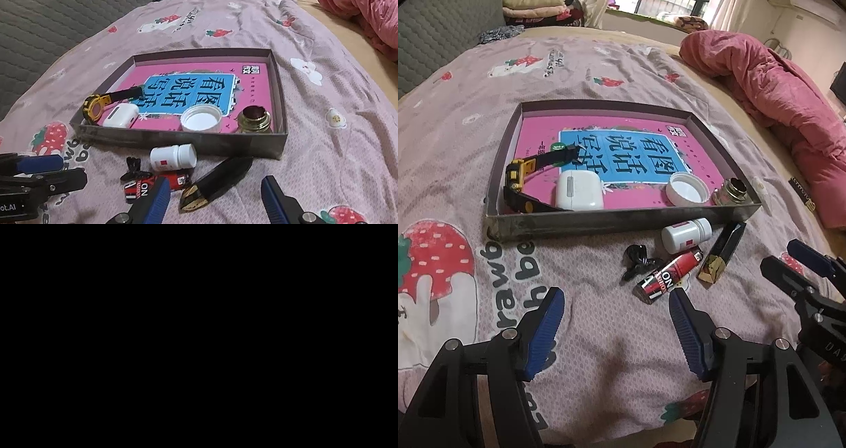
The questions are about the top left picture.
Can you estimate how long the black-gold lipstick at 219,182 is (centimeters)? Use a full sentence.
Lengthwise, the black-gold lipstick at 219,182 comes in at around 8.7 cm.
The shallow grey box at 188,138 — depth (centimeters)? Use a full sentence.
Relative to the camera, the shallow grey box at 188,138 sits at a depth of 20.1 cm.
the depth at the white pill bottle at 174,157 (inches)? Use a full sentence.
The white pill bottle at 174,157 is at a depth of 7.6 in.
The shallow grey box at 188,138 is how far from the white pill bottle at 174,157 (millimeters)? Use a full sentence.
The straight-line distance between the white pill bottle at 174,157 and the shallow grey box at 188,138 is 25 mm.
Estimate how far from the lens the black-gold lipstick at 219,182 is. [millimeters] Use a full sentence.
The black-gold lipstick at 219,182 lies at roughly 181 mm from the camera.
